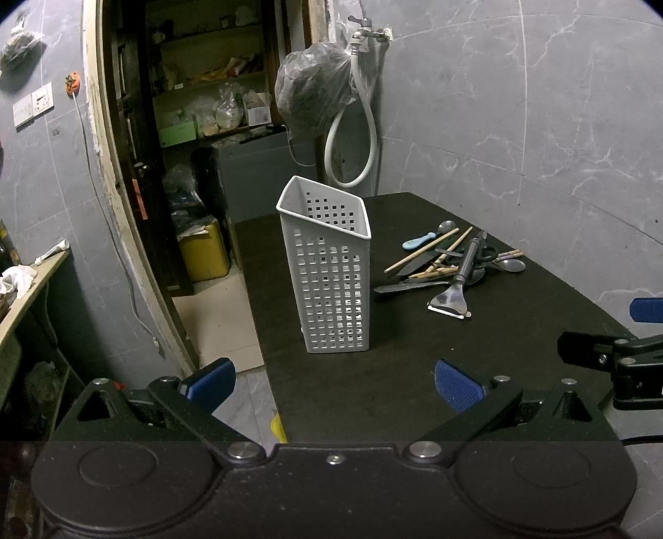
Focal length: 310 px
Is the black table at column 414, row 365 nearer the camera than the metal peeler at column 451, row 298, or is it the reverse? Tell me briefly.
The black table, by the look of it.
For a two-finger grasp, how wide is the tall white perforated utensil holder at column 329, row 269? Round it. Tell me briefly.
Looks like 0.08 metres.
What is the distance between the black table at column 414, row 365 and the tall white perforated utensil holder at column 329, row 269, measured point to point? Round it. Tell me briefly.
roughly 0.15 metres
